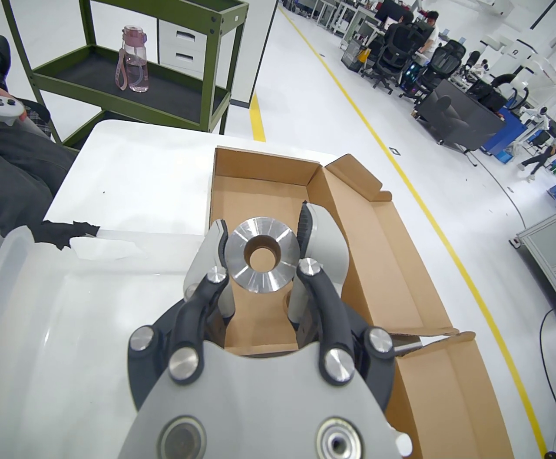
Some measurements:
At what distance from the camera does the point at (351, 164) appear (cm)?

44.4 cm

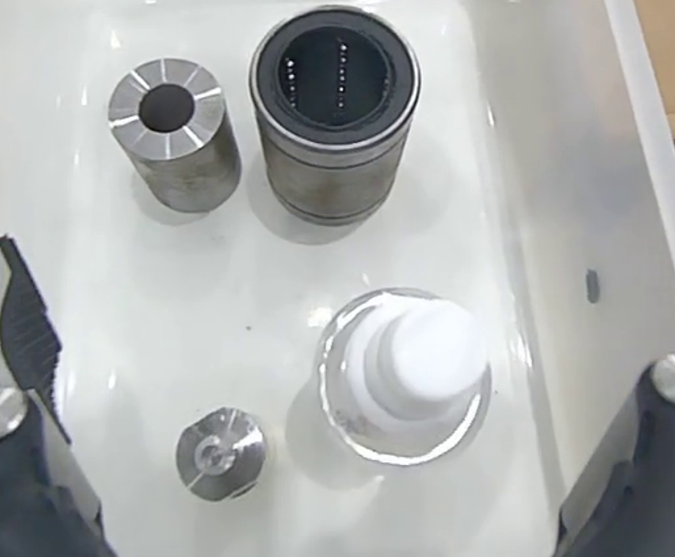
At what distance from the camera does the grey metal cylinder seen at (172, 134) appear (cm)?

20.1 cm

